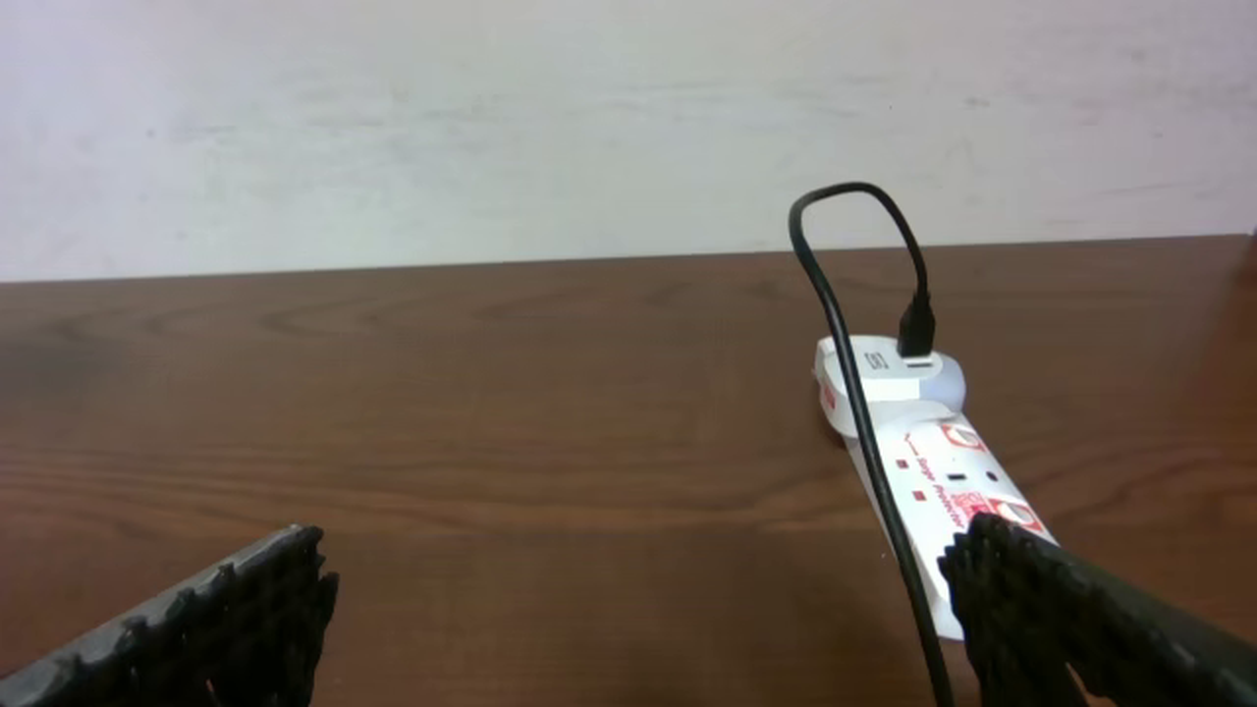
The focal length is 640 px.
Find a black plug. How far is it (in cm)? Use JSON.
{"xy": [918, 317], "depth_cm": 33.0}
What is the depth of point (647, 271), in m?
0.59
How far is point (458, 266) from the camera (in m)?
0.63
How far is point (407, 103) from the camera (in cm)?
55.5
